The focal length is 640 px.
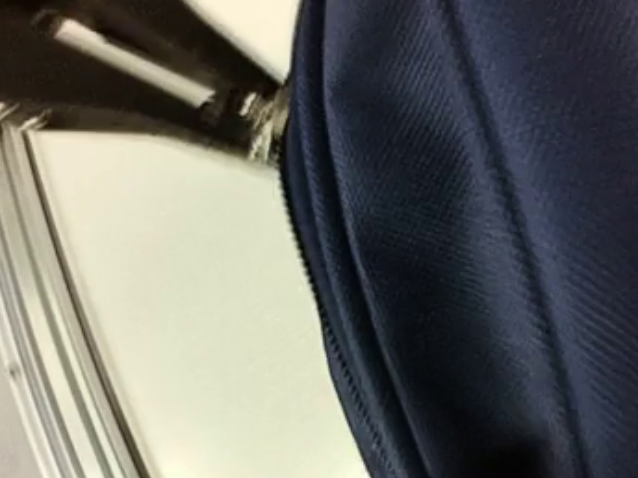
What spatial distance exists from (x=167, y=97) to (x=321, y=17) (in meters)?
0.031

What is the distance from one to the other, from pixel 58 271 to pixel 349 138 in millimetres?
334

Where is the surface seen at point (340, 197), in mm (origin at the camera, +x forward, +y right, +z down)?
(108, 4, -7)

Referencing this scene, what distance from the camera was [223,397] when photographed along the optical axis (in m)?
0.305

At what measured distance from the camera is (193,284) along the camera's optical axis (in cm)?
32.2

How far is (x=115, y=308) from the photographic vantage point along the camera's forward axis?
0.359 metres

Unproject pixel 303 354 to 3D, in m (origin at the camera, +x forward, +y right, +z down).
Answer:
(0.278, -0.007, 0.051)

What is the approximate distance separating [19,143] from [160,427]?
23.9 cm

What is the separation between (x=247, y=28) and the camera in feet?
1.025

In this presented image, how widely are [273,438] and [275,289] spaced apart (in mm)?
69

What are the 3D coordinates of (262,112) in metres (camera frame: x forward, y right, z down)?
(0.121, -0.011, -0.024)

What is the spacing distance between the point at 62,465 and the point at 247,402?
0.164 metres

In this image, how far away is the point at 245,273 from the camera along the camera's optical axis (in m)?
0.302

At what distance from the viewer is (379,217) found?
10.4 centimetres

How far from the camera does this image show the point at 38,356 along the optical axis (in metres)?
0.389

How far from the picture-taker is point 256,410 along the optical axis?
0.293 meters

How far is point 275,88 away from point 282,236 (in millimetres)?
173

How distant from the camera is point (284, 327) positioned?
11.25 inches
